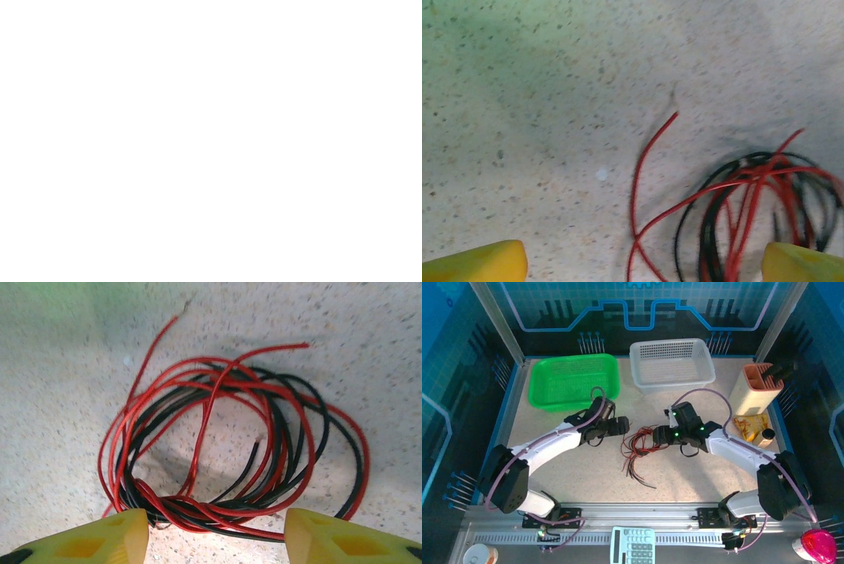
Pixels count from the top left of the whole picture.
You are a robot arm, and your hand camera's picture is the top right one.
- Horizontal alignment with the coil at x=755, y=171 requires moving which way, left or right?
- Easy: right.
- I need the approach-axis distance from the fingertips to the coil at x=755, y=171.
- It's 10.8 centimeters.
